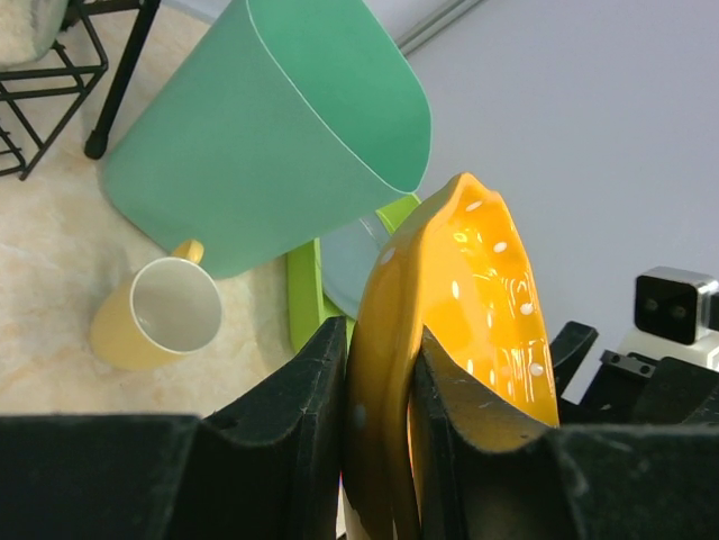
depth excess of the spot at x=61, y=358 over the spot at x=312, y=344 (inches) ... 11.3
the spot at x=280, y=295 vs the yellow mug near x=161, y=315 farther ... spot at x=280, y=295
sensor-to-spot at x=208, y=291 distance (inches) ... 16.6
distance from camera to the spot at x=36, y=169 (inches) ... 17.5
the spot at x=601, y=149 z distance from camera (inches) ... 29.6
